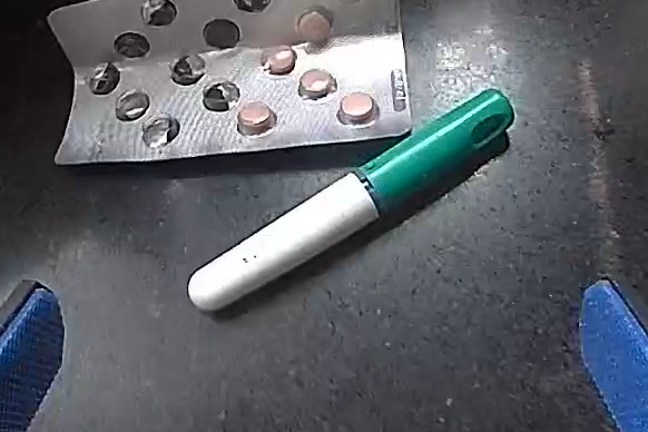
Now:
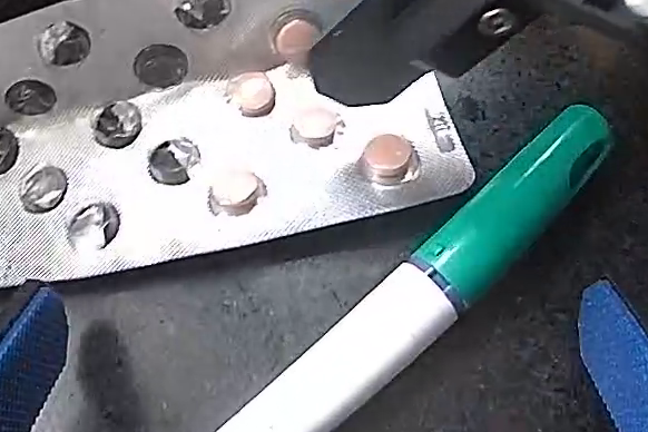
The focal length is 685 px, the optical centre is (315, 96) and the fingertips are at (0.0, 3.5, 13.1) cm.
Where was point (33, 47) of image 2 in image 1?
[138, 11]
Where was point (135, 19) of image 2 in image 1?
[208, 0]
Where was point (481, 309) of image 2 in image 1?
[399, 218]
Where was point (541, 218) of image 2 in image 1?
[448, 157]
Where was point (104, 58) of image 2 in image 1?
[184, 24]
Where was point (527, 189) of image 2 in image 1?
[442, 136]
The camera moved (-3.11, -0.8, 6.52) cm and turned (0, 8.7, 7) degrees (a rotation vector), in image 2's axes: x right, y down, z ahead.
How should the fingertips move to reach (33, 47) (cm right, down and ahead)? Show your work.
Match in image 1: (138, 11)
Lens distortion: too large to triangulate
Depth ≈ 13.3 cm
Right of the camera ≈ -5.8 cm
Down from the camera ≈ -1.0 cm
From the fingertips = (right, down, depth) - fingertips = (-5.8, -1.0, 13.3) - (0.0, 3.5, 13.1) = (-5.8, -4.5, 0.2) cm
Between the fingers? no
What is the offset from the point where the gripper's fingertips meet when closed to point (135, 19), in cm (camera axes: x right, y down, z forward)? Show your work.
Match in image 1: (208, 0)
Lens distortion: small
Without the rotation = (208, 0) rotated by (0, -8.7, -7) degrees = (87, 17)
Shift in x = 87 - 135 = -48 px
Pixels from centre = 87 - 315 = -228 px
Depth = (focal length · move right - pixels from centre · move ahead) / shift = (685 · (-3.11) - (-228) · 6.52) / (-48) = (-2130.35 - (-1486.56)) / (-48) = -643.79 / (-48) = 13.4 cm
Right of the camera = (x - centre x) · depth / focal length = (135 - 315) · 13.4 / 685 = -3.5 cm
Down from the camera = (y - centre y) · depth / focal length = (19 - 96) · 13.4 / 685 = -1.5 cm
From the fingertips = (right, down, depth) - fingertips = (-3.5, -1.5, 13.4) - (0.0, 3.5, 13.1) = (-3.5, -5.0, 0.3) cm
Between the fingers? no
